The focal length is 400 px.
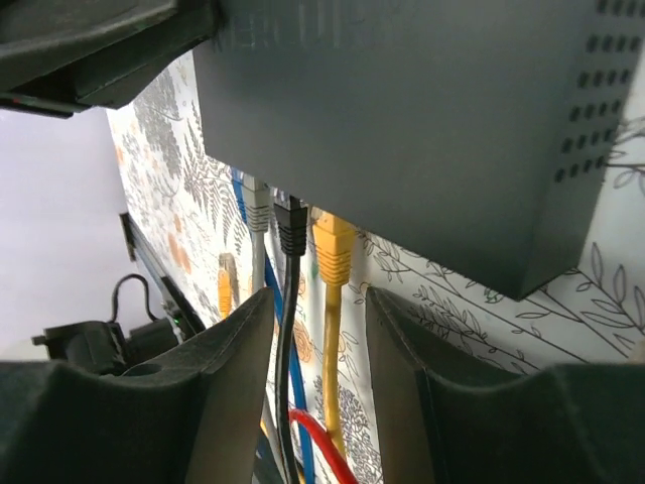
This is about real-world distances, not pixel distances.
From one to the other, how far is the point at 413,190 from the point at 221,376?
0.182 ft

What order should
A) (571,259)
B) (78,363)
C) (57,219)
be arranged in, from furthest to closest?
(57,219) → (78,363) → (571,259)

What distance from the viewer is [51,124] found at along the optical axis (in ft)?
1.81

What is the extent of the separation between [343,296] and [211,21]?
116 millimetres

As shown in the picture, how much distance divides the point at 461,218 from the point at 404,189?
0.02 metres

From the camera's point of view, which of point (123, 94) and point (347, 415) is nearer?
point (123, 94)

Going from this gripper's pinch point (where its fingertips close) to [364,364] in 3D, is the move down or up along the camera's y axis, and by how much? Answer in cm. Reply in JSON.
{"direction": "down", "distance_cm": 3.2}

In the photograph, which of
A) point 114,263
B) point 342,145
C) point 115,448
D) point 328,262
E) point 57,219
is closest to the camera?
point 115,448

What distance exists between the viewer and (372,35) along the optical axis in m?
0.09

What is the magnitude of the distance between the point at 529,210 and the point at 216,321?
0.33 metres

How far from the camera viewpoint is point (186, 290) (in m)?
0.43

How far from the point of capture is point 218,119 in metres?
0.16

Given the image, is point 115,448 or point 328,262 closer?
point 115,448

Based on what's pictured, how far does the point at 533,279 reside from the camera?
2.90 inches

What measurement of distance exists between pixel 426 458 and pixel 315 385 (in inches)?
6.32

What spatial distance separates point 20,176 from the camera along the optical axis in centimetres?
55.6

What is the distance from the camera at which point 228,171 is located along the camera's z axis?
0.24m

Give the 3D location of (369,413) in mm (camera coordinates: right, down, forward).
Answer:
(21, 76, 180)

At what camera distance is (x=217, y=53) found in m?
0.15

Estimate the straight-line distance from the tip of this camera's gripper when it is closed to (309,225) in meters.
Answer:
0.04

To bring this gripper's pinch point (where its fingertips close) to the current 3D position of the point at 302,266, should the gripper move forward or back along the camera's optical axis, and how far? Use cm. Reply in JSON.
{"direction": "forward", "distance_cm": 4.5}

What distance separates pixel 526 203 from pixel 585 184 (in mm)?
15

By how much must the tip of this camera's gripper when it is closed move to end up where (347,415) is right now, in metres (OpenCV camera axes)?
(0.014, 0.066, 0.050)

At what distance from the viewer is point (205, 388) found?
0.210ft

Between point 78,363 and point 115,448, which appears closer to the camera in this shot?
point 115,448

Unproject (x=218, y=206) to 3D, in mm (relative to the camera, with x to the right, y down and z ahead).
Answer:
(-71, -27, 270)

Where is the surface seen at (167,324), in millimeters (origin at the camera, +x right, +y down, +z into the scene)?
(-181, 91, 460)
